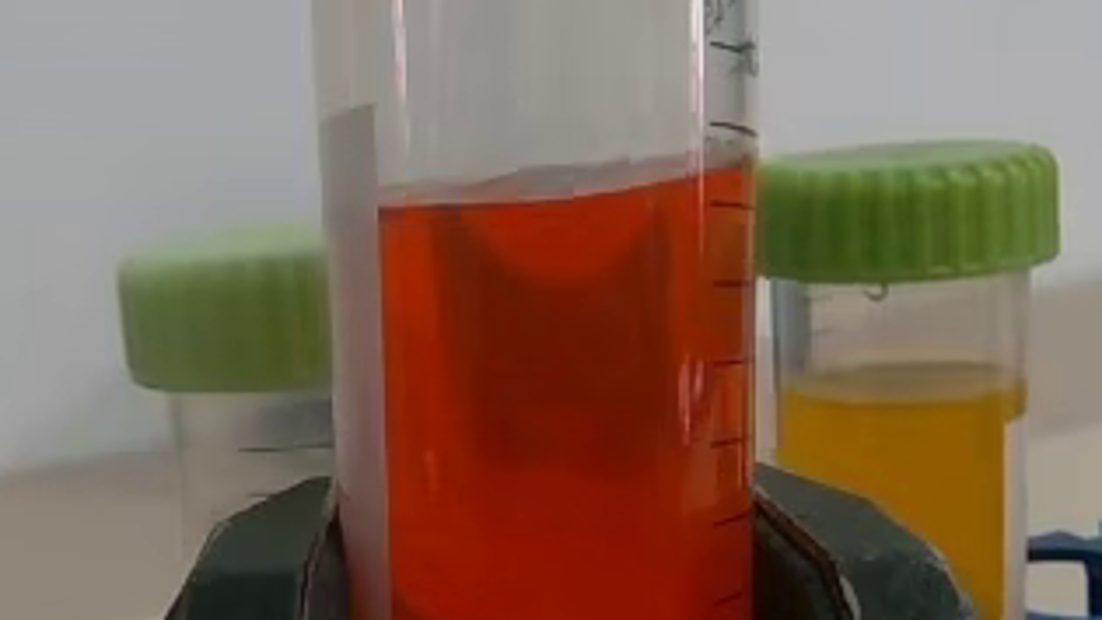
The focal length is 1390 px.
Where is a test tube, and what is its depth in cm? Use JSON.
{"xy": [900, 250], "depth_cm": 15.1}
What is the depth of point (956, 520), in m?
0.160
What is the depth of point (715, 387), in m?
0.081
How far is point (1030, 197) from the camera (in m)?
0.150
